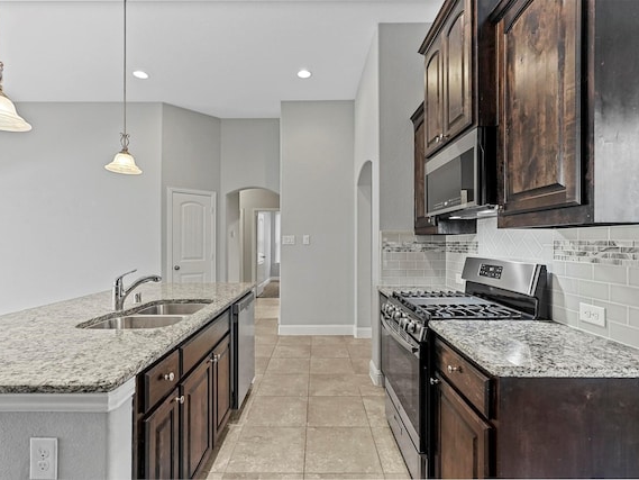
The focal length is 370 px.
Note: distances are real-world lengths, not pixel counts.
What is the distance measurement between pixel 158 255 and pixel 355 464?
13.1ft

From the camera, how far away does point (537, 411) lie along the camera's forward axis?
1.13 meters

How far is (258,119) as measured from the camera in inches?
228

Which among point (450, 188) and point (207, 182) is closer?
point (450, 188)

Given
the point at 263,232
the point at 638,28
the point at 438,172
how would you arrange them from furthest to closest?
the point at 263,232, the point at 438,172, the point at 638,28

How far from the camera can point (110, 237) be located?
507 cm

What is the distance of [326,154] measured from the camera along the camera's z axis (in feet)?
16.4

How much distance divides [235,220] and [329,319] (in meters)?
2.56

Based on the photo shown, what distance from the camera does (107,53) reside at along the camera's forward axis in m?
3.87

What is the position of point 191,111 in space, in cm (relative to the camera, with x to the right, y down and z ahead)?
(-190, -190, 543)

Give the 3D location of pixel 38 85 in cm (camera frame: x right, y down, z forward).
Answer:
(-355, -195, 461)

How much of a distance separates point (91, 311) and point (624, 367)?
7.43 ft

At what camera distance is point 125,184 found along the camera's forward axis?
5066mm

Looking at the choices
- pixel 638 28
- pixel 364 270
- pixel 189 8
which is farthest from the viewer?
pixel 364 270

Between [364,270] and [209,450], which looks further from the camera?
[364,270]

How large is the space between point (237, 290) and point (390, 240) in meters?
1.36

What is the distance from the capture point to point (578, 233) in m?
1.63

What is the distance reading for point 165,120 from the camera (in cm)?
514

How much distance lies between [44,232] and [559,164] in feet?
19.5

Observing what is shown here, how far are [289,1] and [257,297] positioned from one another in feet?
20.6

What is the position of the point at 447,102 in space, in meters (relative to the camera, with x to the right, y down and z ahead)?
(0.72, -0.77, 2.06)

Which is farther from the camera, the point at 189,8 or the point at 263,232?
the point at 263,232

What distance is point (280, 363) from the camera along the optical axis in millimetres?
3794
